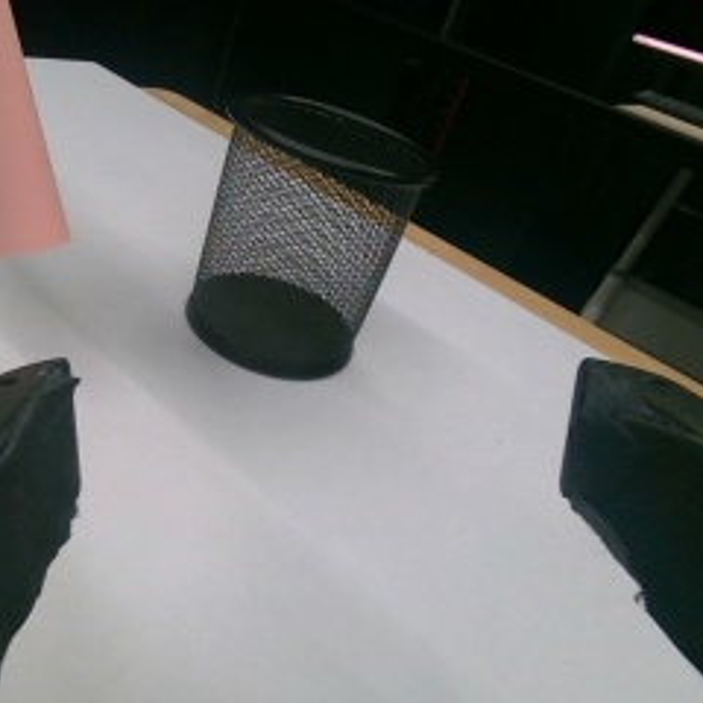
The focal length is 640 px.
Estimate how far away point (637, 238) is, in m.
1.440
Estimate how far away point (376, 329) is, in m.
0.342
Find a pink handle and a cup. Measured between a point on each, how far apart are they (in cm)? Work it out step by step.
Pink handle: pixel (16, 215), depth ≈ 20.2 cm
Cup: pixel (323, 183), depth ≈ 23.1 cm
Gap in the image plane ≈ 10.2 cm
Depth gap = 23.1 − 20.2 = 2.9 cm
Total distance = √(gap in the image plane² + depth gap²) = √(10.2² + 2.9²) = 10.6 cm
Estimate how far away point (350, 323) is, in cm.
28.5
